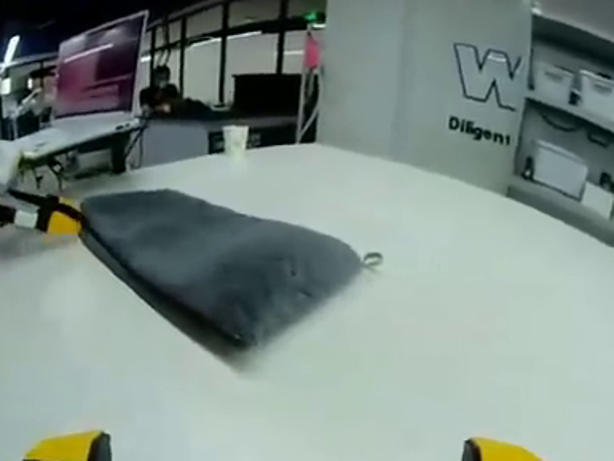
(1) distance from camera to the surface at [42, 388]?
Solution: Approximately 165 millimeters.
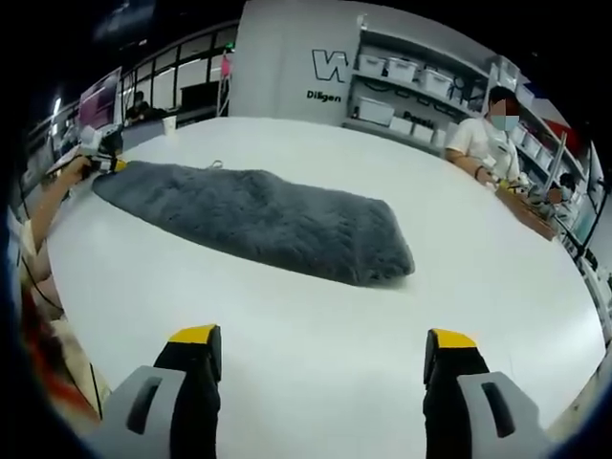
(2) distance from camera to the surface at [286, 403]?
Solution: Approximately 102 millimeters.
